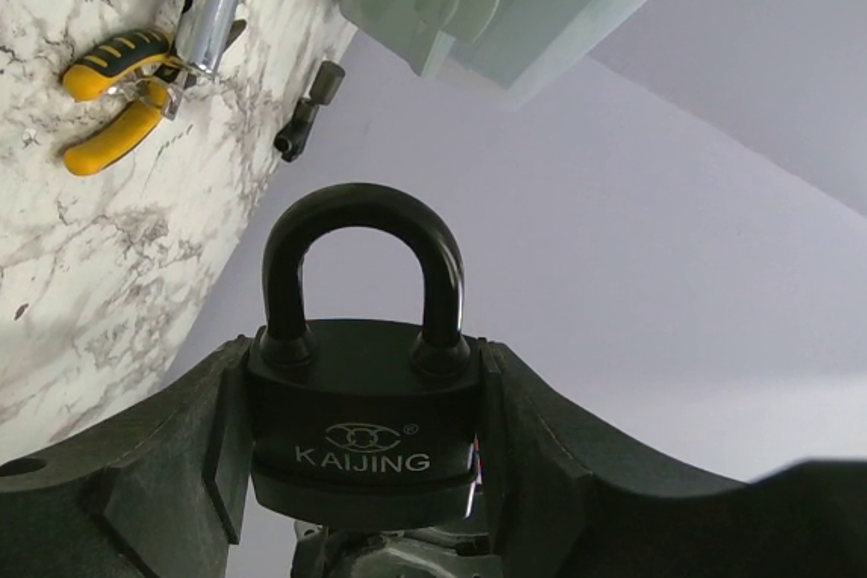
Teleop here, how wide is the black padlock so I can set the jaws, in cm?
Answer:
5.1 cm
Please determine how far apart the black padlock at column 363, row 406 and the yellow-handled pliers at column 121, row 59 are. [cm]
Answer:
19.2 cm
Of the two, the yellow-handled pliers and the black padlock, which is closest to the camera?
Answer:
The black padlock
